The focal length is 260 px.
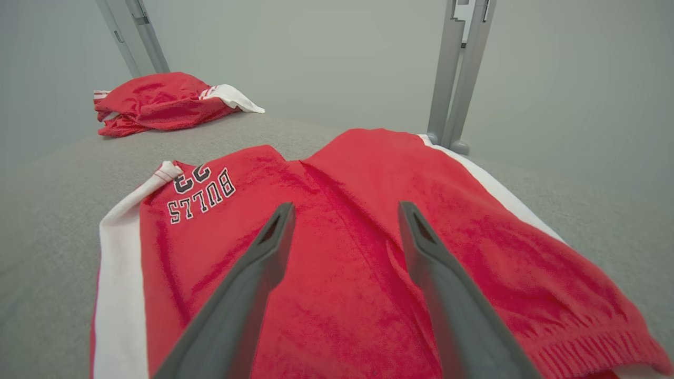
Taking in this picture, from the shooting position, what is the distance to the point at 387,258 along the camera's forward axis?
16.8 centimetres

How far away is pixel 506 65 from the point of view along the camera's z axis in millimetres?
450

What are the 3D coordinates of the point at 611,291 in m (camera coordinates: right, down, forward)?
(0.129, 0.048, 0.115)

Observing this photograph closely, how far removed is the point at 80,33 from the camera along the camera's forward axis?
731 millimetres

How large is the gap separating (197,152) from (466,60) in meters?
0.491

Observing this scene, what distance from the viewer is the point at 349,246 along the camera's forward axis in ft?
0.597

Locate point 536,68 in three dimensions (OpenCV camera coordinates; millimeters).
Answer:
(342, -205, 430)

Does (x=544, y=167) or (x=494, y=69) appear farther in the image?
(x=544, y=167)

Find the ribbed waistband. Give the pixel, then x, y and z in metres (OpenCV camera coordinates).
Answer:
(595, 342), at (0.111, 0.066, 0.104)

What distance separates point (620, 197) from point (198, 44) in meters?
1.036

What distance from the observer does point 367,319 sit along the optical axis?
143mm

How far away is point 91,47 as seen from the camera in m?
0.764

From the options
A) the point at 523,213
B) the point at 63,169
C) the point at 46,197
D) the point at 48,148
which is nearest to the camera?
the point at 523,213

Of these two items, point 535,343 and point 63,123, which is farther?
point 63,123

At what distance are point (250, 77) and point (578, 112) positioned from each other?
0.794 m

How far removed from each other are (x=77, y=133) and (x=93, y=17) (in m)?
0.360

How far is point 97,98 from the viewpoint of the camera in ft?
1.525

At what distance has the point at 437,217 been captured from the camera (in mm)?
192
